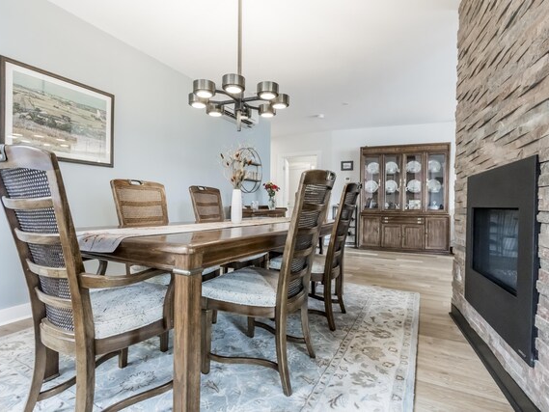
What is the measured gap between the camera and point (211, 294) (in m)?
1.44

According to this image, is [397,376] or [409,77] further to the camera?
[409,77]

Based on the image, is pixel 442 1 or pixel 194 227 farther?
pixel 442 1

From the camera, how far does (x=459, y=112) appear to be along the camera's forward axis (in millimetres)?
2398

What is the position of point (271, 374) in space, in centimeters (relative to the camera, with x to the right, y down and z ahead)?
(-1, 87, 155)

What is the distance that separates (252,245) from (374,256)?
420 centimetres

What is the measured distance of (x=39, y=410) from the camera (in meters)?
1.29

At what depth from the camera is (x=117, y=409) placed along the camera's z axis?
1.12 m

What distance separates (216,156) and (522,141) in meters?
3.62

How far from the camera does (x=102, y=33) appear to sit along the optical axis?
111 inches

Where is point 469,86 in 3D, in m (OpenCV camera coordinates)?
(1.41, -0.87, 2.16)

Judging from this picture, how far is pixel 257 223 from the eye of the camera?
87.8 inches

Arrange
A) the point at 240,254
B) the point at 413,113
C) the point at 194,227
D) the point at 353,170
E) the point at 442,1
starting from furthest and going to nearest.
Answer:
the point at 353,170, the point at 413,113, the point at 442,1, the point at 194,227, the point at 240,254

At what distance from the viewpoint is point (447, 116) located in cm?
535

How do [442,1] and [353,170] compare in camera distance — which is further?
[353,170]

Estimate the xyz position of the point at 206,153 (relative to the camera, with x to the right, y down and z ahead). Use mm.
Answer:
(-934, -723, 4198)

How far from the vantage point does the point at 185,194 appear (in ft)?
12.6

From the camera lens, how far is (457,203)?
2367mm

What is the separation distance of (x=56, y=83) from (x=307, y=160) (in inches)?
216

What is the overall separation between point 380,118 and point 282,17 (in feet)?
11.6

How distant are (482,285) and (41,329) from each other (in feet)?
7.25

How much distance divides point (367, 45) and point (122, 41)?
8.01ft

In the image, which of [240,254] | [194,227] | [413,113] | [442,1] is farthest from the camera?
[413,113]
